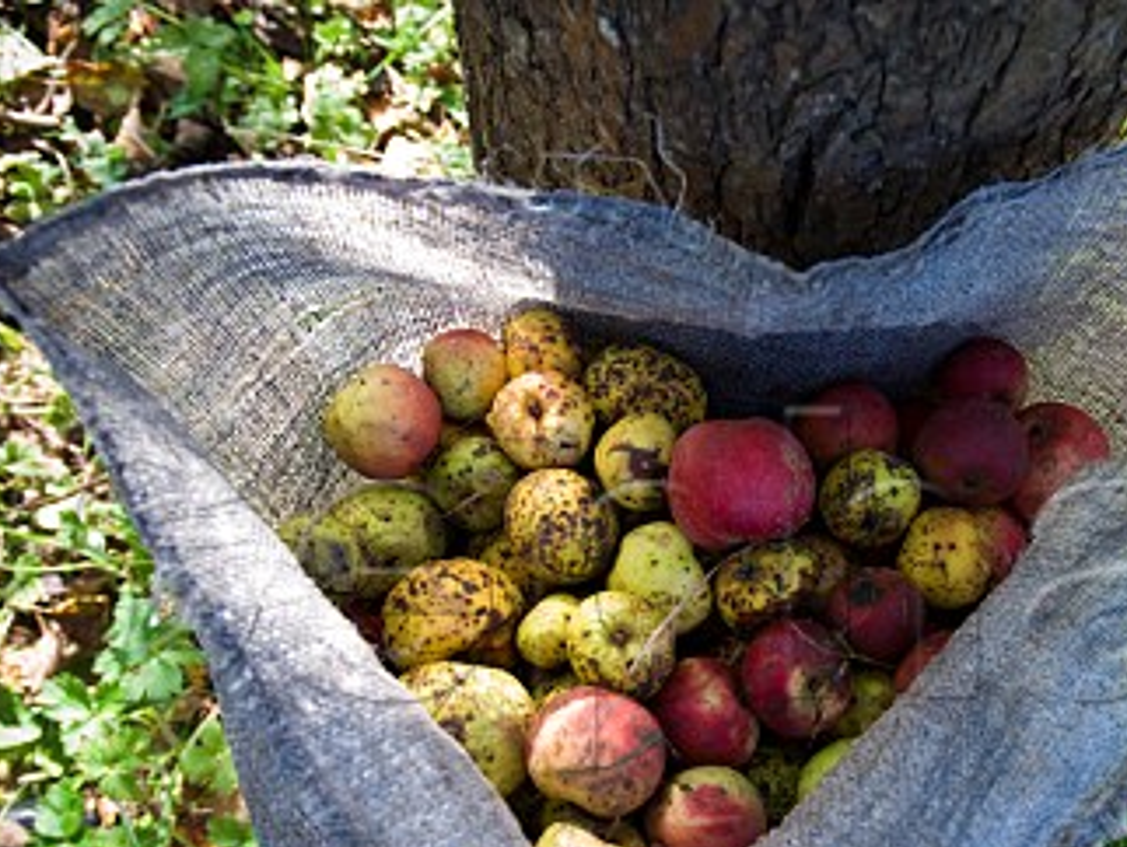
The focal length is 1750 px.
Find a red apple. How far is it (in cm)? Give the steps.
Position in the image: (740, 484)
Edge pixels: (670, 488), (813, 477)
Size in pixels = sqrt((813 - 670)**2 + (488 - 477)**2) = 143 px
Actual size ~ 6.9 cm
Distance = focal length * actual size / size in pixels = 1750 * 6.9 / 143 = 84.4 cm
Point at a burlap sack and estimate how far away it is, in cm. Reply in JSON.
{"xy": [922, 799], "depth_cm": 75.3}
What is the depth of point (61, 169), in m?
1.239
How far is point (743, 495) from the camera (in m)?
0.835
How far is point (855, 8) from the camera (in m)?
0.730
